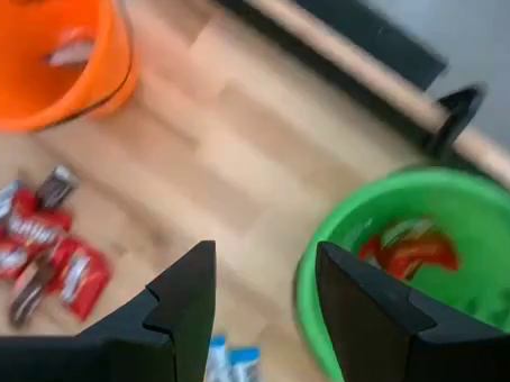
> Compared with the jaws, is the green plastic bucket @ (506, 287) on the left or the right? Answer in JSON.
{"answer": "right"}
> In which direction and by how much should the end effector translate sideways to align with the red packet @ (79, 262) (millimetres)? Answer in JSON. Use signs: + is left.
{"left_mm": 195}
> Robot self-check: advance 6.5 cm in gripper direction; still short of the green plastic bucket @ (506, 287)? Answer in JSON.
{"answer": true}
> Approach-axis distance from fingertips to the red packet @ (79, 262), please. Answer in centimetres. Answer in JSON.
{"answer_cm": 26.6}
